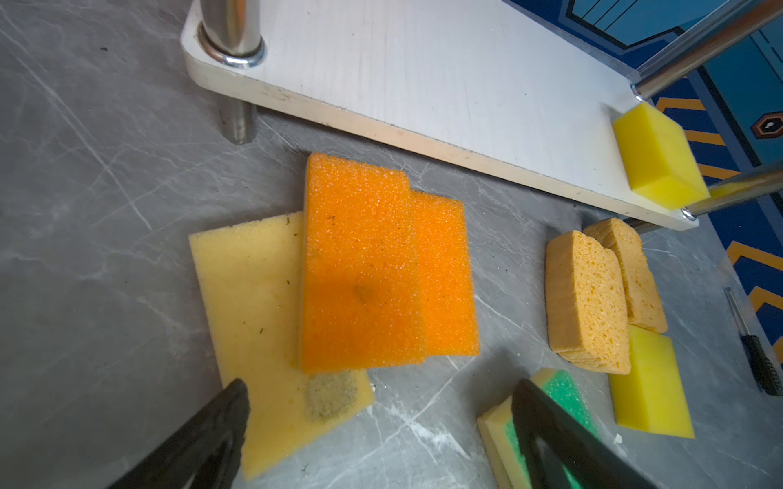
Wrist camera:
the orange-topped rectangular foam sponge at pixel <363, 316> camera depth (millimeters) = 147
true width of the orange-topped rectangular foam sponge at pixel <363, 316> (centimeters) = 6.6
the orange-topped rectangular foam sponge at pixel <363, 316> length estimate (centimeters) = 11.3
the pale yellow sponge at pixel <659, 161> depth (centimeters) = 25.7
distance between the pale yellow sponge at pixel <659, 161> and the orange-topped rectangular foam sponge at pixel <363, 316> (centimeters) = 31.1
